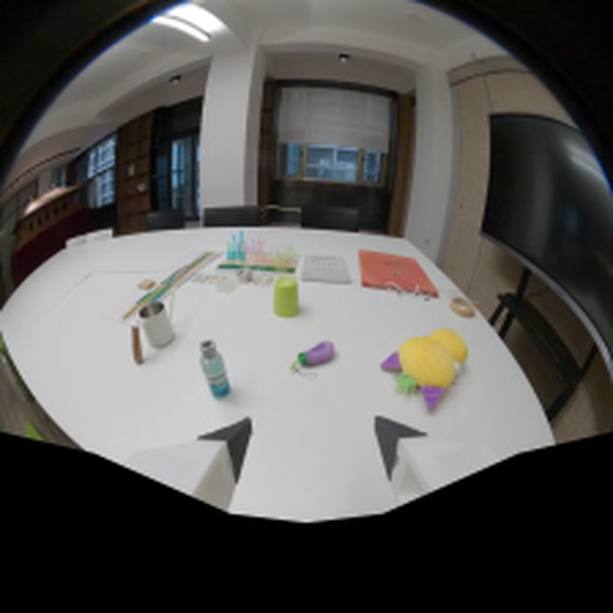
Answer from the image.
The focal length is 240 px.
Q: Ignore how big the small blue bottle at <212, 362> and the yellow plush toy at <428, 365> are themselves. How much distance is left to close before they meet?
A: 11.8 inches
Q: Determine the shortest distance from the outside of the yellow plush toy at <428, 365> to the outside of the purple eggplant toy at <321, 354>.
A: 4.3 inches
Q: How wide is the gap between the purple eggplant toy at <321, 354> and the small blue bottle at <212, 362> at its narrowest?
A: 5.2 inches
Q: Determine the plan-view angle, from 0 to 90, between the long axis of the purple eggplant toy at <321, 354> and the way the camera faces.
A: 62°
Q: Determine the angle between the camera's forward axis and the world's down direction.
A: 58°
